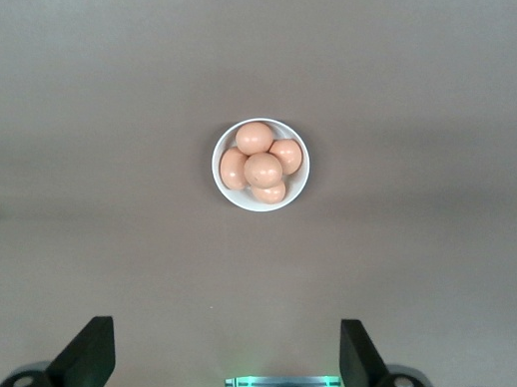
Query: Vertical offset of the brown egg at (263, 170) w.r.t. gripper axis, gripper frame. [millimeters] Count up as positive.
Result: 47
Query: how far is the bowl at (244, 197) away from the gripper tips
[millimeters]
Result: 333
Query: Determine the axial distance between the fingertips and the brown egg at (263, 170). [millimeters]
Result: 284
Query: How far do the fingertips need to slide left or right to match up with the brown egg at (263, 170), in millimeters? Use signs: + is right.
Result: 23
